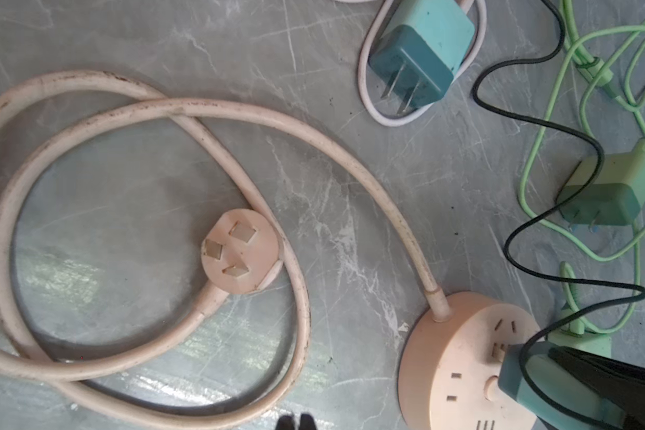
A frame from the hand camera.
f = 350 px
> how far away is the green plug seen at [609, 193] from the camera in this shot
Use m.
The depth is 0.233 m.
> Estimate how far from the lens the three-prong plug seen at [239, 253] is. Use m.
0.155 m, roughly.
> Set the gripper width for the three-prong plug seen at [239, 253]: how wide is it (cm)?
Around 3.5 cm, I'd say.
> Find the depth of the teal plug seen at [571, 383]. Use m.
That's 0.165 m.
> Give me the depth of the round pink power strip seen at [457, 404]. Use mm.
205 mm.
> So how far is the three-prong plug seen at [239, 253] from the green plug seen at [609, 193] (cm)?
Roughly 24.9 cm in a straight line.
